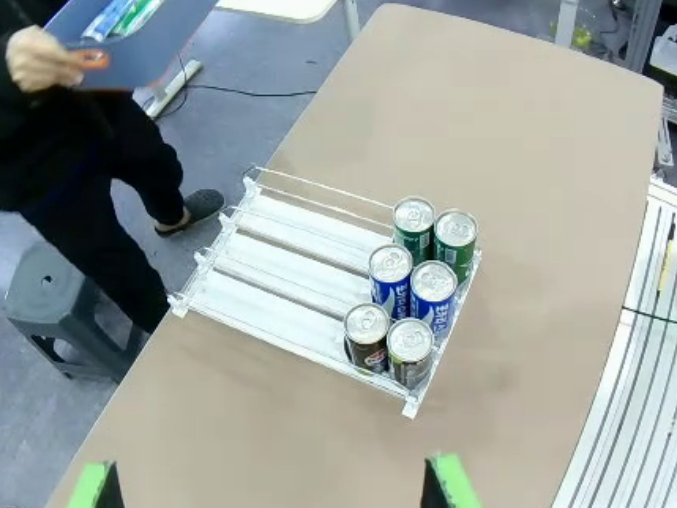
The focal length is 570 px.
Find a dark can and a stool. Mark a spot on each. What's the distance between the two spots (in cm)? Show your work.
Dark can: pixel (368, 321), depth ≈ 63.2 cm
Stool: pixel (52, 300), depth ≈ 148.0 cm
Offset across the image ≈ 71.3 cm
Depth offset = 148.0 − 63.2 = 84.8 cm
Distance = √(offset across the image² + depth offset²) = √(71.3² + 84.8²) = 110.8 cm
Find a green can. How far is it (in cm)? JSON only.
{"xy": [455, 229], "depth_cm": 63.8}
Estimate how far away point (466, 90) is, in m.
0.91
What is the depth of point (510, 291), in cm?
73.9
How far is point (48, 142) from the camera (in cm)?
94.1
